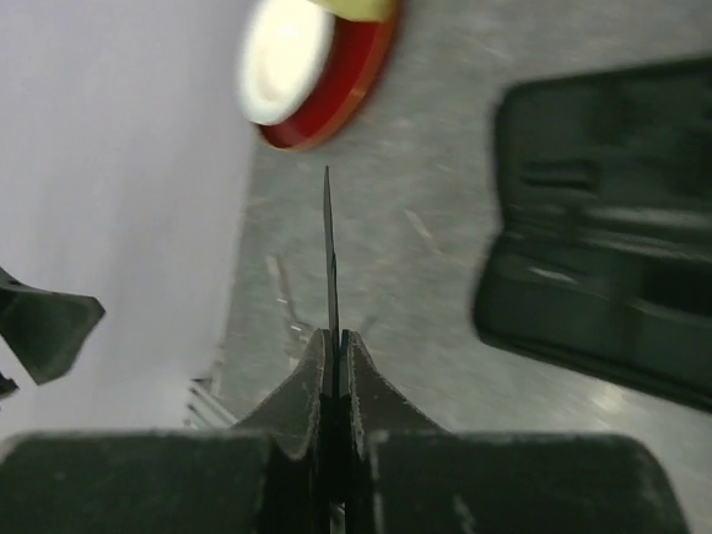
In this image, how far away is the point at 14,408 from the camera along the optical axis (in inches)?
25.76

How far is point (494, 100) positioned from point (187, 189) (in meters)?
0.513

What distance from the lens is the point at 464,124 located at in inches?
17.90

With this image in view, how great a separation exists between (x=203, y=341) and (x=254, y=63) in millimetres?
464

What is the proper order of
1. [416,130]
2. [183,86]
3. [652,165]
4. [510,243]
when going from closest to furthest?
[652,165] → [510,243] → [416,130] → [183,86]

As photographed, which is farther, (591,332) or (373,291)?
(373,291)

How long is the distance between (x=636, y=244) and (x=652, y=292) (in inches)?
1.36

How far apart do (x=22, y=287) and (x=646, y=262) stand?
1.301ft

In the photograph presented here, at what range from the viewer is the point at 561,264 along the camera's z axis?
364 millimetres

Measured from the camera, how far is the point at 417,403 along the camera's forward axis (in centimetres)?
46.6

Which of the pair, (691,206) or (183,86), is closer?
(691,206)

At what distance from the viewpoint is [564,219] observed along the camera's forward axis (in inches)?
14.47

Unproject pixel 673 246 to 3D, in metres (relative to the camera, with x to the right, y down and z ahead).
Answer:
(0.206, -0.013, 0.313)

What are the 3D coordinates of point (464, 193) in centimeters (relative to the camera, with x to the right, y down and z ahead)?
(10.0, -6.8, 44.8)

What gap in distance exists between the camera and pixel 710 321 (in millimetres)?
290

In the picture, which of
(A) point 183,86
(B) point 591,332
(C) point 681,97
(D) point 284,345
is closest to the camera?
(C) point 681,97

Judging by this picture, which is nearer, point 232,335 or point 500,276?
point 500,276

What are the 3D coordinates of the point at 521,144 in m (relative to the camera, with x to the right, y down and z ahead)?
(0.128, -0.095, 0.376)

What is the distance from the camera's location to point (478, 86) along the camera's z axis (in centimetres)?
44.7

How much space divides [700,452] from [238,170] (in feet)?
2.351

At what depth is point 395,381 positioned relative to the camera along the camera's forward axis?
0.489 meters

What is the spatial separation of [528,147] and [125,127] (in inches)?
22.57

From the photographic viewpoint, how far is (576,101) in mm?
333
